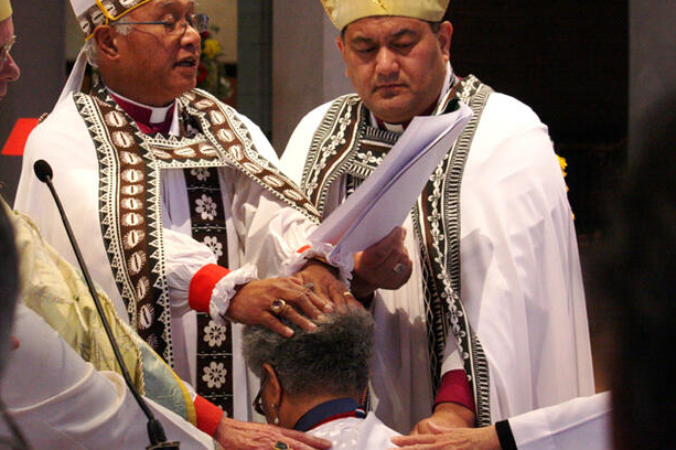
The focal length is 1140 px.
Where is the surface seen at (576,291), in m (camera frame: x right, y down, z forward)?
(0.68, 0.19, 3.28)

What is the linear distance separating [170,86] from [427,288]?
3.33ft

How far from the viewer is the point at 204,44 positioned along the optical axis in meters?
7.52

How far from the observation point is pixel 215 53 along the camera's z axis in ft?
24.3

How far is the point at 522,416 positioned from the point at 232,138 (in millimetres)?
1365

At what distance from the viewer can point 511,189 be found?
3.24m

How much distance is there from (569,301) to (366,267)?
64 cm

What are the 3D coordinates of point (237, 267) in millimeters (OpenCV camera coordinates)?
(-304, 129, 3461)

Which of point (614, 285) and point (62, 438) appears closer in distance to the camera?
point (614, 285)

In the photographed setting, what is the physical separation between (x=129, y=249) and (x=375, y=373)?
2.53 feet

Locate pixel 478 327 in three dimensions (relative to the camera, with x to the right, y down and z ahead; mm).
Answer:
(376, 274, 3081)

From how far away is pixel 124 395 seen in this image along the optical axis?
6.49 ft

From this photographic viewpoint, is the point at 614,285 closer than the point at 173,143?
Yes

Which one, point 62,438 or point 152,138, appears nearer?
point 62,438

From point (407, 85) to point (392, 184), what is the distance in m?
0.67

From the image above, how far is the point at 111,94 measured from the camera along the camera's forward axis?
11.6 feet

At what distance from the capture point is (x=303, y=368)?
254cm

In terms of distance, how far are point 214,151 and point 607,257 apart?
8.78 ft

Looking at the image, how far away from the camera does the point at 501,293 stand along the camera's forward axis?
122 inches

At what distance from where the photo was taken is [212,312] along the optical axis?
292 cm

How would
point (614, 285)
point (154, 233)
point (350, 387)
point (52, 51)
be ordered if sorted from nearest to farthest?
1. point (614, 285)
2. point (350, 387)
3. point (154, 233)
4. point (52, 51)

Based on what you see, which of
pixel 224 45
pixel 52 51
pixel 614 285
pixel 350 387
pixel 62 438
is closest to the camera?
pixel 614 285

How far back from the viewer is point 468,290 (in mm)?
3151
